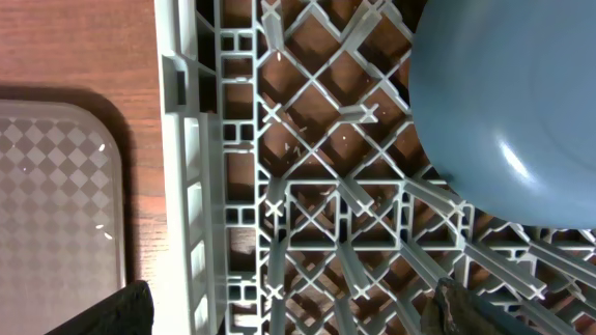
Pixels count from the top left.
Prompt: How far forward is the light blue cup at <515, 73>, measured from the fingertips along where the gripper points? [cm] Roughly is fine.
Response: About 10 centimetres along the axis.

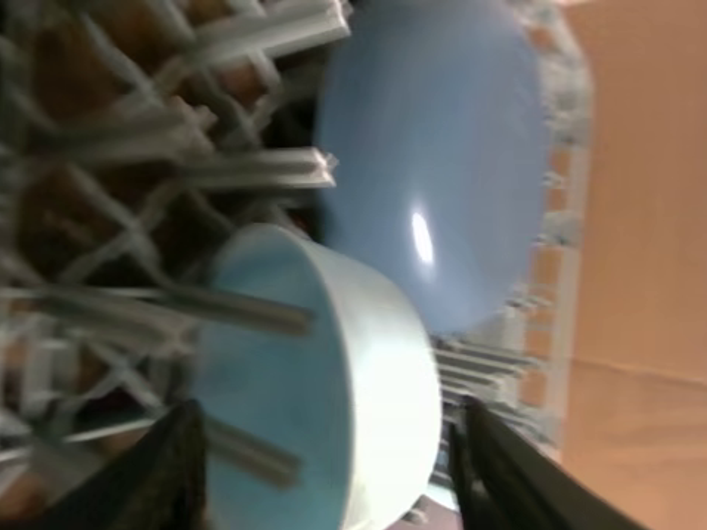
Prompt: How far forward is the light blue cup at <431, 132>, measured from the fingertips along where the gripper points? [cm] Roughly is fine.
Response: About 13 centimetres along the axis.

